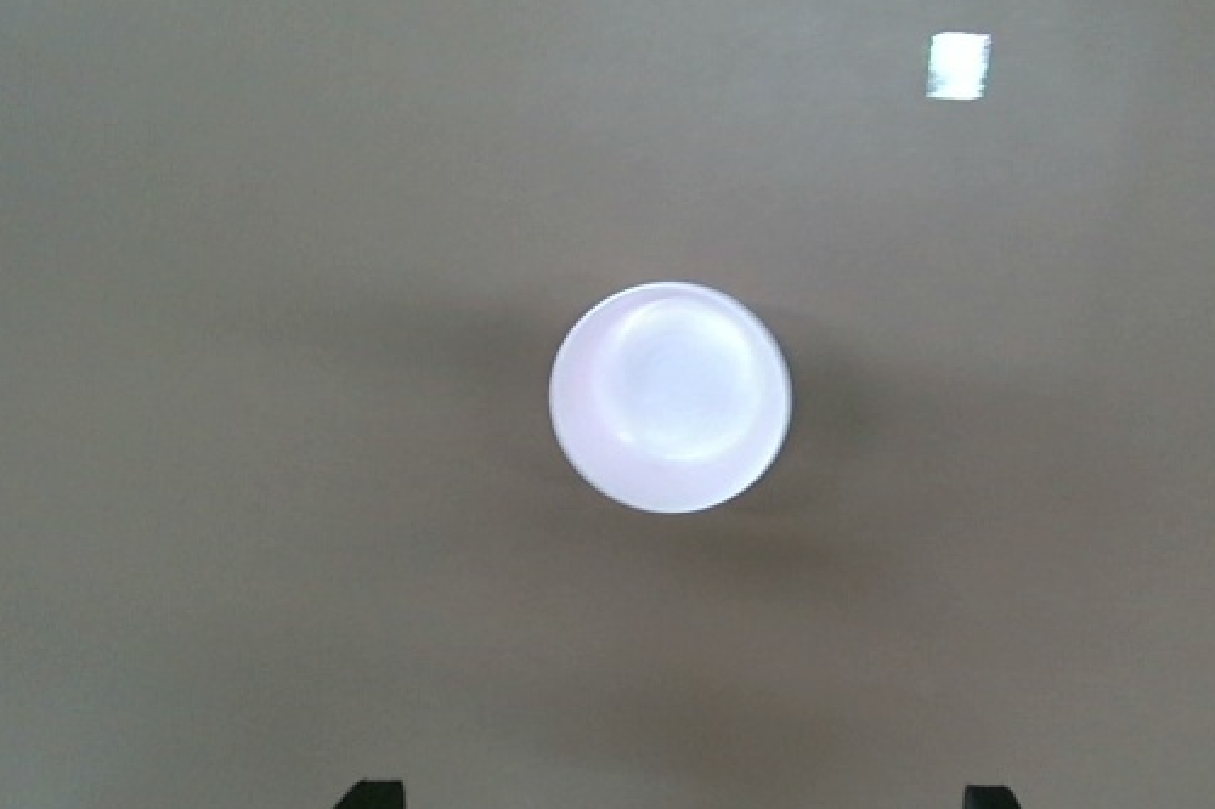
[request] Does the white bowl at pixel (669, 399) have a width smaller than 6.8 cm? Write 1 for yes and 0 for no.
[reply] 0
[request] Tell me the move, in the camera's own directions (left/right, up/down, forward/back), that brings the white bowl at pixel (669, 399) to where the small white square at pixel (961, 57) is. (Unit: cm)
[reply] right: 15.0, up: 17.0 and back: 5.3
